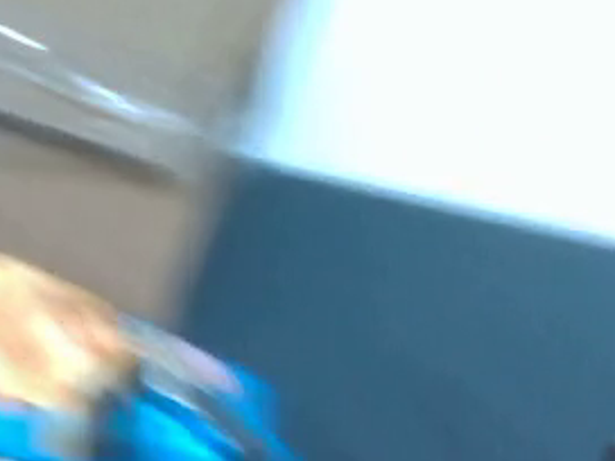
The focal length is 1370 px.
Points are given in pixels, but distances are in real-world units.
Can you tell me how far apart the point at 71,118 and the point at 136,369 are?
3.66 inches

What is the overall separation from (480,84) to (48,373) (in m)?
0.327

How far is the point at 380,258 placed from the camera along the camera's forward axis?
632 mm

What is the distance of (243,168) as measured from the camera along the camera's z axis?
0.663 meters

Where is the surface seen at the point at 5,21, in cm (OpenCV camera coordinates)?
(-9.6, -6.7, 42.8)

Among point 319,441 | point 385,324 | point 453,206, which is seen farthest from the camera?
point 453,206

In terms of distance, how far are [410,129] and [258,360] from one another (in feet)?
0.582

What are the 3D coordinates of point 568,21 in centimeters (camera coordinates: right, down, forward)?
(11.9, -9.6, 64.5)

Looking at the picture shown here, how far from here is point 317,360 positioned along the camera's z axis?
559mm

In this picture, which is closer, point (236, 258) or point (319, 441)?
point (319, 441)

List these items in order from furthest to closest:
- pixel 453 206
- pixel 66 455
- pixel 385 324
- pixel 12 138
pixel 453 206
pixel 385 324
pixel 12 138
pixel 66 455

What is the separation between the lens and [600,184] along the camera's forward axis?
693 mm

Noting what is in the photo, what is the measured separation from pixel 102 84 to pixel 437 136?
27.4 cm

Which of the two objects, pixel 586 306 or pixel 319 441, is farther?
pixel 586 306

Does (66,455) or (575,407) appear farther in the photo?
(575,407)

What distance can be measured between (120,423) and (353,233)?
0.267 m

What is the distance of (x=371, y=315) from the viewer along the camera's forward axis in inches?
23.42

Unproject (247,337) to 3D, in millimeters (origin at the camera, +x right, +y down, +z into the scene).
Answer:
(-24, 44, 558)

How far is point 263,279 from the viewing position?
59.4 cm

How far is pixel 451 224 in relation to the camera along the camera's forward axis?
672mm

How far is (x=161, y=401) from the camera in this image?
39.5 centimetres

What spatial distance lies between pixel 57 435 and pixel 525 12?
0.343 m

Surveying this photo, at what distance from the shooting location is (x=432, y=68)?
0.659m
